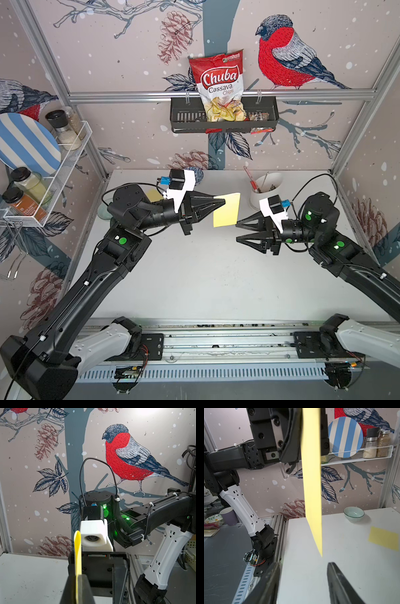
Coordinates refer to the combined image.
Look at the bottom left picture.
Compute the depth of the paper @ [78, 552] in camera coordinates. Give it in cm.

10.2

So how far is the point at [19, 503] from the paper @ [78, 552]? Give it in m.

0.799

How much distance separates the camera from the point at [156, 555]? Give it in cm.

50.1

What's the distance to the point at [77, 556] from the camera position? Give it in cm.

9.8

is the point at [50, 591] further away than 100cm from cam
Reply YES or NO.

NO

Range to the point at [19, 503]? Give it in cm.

76.2

